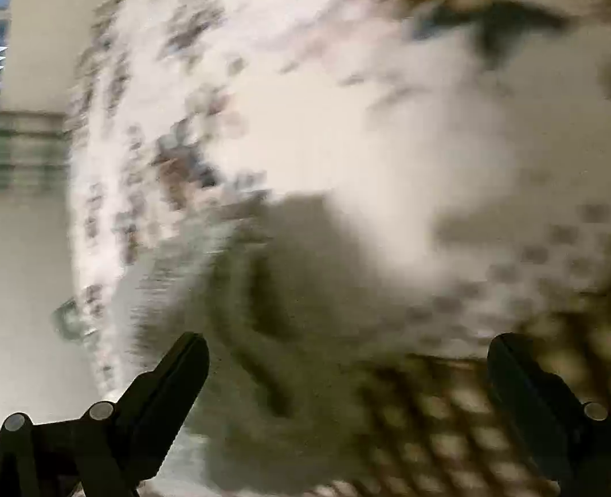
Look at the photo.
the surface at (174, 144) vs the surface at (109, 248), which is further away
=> the surface at (109, 248)
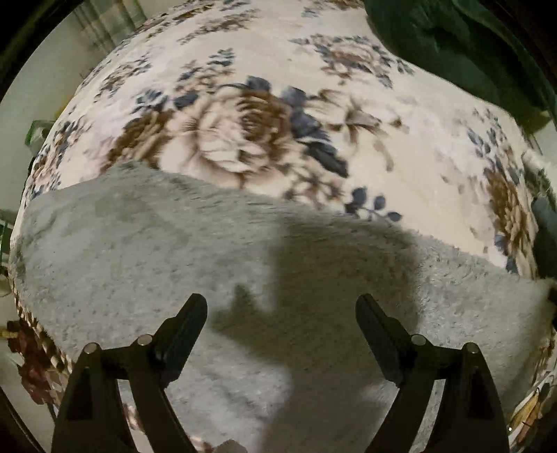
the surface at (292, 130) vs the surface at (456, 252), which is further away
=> the surface at (292, 130)
